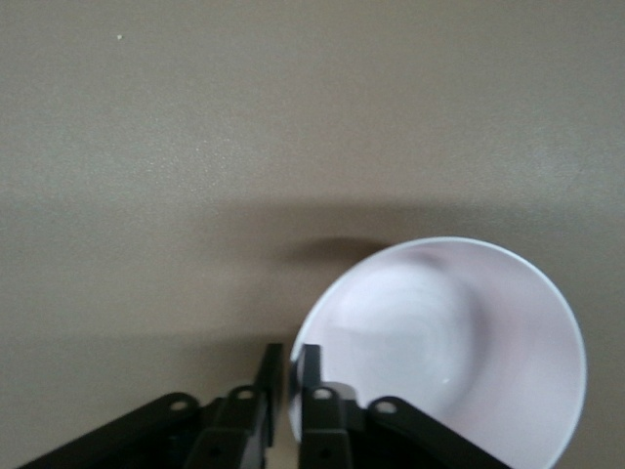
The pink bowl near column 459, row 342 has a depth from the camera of 19 cm.
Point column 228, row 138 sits 18 cm from the camera.
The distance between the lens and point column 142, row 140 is 17 cm.
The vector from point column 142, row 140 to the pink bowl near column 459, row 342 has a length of 18 cm.
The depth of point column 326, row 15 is 17 cm.
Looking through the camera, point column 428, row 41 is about 18 cm away.
